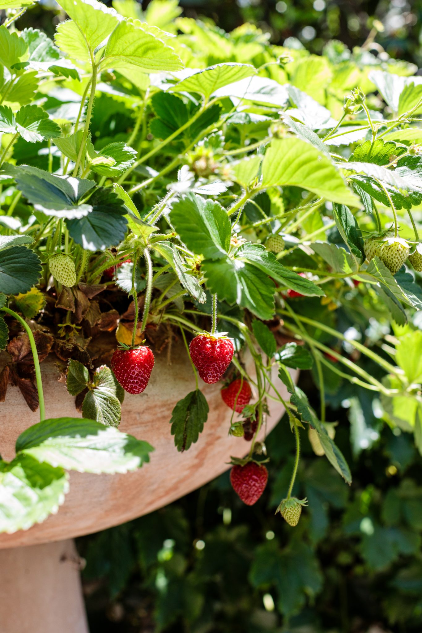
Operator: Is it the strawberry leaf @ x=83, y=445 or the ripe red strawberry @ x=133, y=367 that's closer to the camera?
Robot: The strawberry leaf.
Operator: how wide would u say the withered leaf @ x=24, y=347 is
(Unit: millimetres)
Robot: 32 millimetres.
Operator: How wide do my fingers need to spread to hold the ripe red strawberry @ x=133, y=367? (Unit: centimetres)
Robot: 2.7 centimetres.
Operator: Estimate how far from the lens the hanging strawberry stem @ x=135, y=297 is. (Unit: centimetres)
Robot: 53.1 centimetres.
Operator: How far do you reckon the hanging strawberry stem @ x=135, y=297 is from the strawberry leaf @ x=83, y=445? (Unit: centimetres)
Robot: 12.3 centimetres.
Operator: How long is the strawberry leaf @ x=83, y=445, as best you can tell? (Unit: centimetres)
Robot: 7.4 centimetres.
